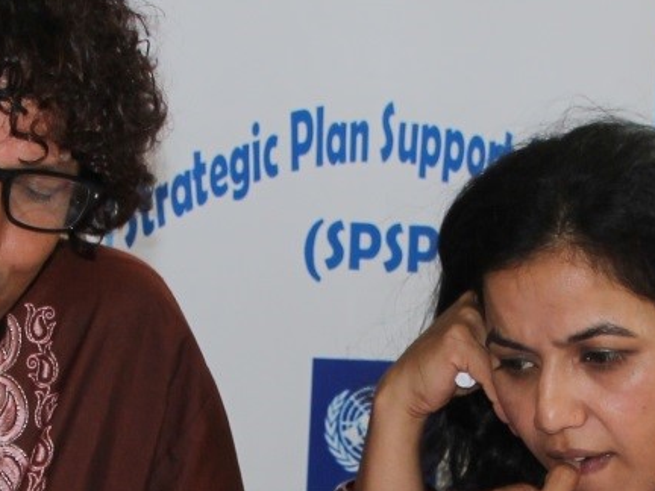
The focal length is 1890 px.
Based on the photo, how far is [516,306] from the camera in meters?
2.20

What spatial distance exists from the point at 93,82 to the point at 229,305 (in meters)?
1.71

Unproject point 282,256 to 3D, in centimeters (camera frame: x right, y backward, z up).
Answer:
(-9, -394, -2)

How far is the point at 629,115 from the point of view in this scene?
153 inches

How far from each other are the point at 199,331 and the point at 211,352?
2.0 inches

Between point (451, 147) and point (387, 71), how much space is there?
0.68ft

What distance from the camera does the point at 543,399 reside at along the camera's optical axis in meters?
2.18

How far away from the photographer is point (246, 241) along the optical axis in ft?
12.9

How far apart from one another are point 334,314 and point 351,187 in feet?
0.88

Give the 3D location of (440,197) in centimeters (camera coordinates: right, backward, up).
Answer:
(24, -397, 10)

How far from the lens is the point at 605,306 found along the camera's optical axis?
216 centimetres

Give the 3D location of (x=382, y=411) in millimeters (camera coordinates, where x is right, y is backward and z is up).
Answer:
(73, -2473, -219)

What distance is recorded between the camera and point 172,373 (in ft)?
7.83

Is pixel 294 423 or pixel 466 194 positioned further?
pixel 294 423

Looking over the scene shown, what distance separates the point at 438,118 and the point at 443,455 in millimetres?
1529

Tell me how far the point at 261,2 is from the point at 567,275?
1859mm

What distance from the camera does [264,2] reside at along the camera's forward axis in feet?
12.8

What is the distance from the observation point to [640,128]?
2.38 m

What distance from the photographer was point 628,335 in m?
2.17

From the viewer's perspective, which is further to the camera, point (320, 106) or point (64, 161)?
point (320, 106)

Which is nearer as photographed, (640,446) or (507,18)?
(640,446)
